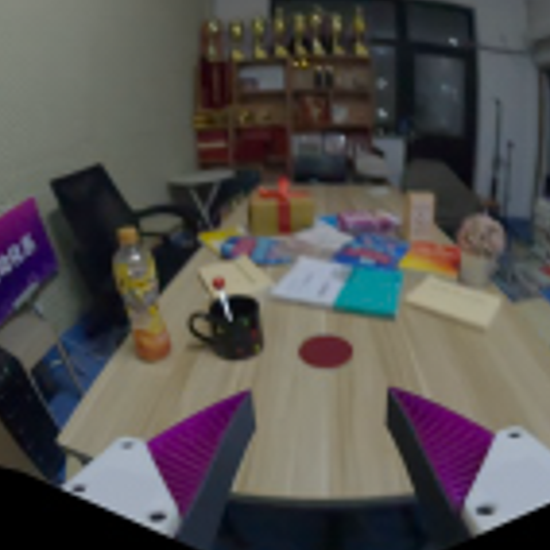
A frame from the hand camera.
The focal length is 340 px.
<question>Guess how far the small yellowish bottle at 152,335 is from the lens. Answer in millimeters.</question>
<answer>I'd estimate 529 millimeters.</answer>
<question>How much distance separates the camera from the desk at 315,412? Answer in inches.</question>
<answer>16.9 inches.</answer>
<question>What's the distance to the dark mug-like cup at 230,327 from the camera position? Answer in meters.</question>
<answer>I'd estimate 0.522 meters.</answer>
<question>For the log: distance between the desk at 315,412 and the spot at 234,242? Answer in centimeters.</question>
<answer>The distance is about 65.8 centimeters.</answer>
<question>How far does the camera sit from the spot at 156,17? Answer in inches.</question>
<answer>80.0 inches or so.</answer>
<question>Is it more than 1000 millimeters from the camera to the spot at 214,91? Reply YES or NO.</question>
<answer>YES</answer>
